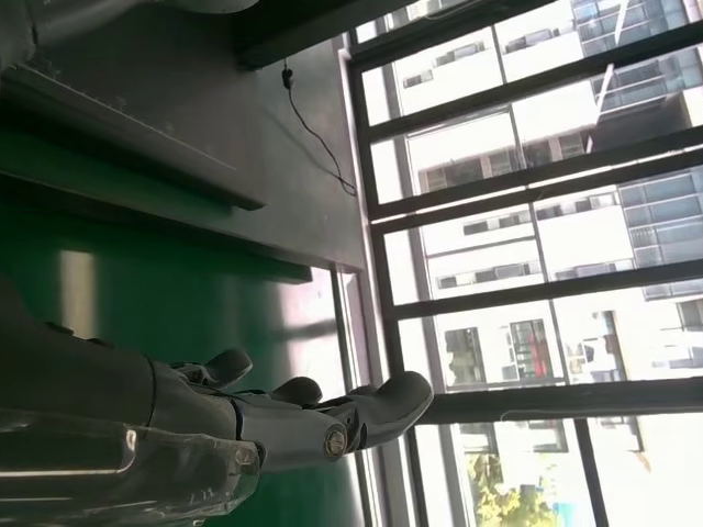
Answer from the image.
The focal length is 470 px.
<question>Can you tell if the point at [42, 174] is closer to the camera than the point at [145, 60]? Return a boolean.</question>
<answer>true</answer>
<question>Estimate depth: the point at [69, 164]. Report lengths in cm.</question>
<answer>It's 28.0 cm away.</answer>
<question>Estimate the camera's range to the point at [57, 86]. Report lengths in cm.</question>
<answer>About 24.4 cm.</answer>
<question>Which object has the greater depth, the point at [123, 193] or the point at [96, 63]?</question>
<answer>The point at [123, 193] is further away.</answer>
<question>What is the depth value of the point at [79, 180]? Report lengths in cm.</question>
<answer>Roughly 28.7 cm.</answer>
